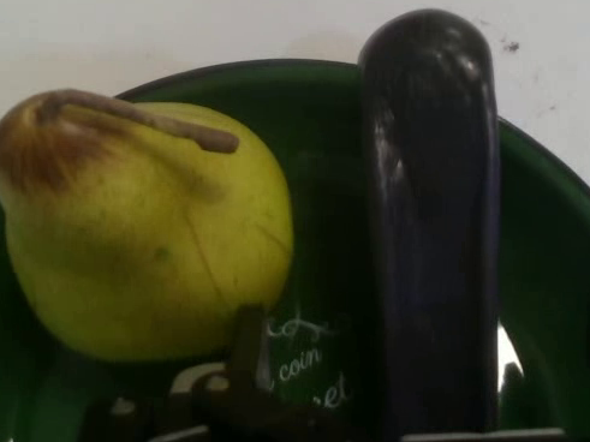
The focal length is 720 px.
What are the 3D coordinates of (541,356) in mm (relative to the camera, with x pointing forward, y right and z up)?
(227, 76, -42)

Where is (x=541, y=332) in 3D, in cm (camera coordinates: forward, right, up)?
(22.9, 7.6, -3.4)

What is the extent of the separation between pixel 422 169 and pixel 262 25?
0.121 metres

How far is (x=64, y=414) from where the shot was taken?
0.225 metres

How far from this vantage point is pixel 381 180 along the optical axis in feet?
0.648

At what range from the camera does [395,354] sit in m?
0.196

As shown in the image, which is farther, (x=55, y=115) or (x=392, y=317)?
(x=392, y=317)

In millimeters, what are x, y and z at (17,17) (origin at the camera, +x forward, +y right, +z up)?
(289, -111, 81)

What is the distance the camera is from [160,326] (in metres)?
0.188

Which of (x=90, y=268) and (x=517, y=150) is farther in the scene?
(x=517, y=150)

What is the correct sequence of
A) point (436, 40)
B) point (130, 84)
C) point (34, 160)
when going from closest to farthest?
1. point (34, 160)
2. point (436, 40)
3. point (130, 84)

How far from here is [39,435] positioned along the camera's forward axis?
8.75 inches

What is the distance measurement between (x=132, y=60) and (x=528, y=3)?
15.8 cm

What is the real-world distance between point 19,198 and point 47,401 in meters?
0.094

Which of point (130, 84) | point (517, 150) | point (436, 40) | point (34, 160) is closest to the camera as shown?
point (34, 160)

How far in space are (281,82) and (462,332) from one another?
3.99 inches

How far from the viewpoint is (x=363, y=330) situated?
0.232 metres

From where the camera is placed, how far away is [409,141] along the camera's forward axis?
0.639 ft

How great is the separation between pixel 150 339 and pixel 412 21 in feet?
0.363

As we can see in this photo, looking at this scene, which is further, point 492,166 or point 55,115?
point 492,166

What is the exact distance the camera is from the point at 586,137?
26.4 centimetres

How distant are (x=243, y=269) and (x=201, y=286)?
0.041 ft

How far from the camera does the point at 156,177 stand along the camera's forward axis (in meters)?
0.167
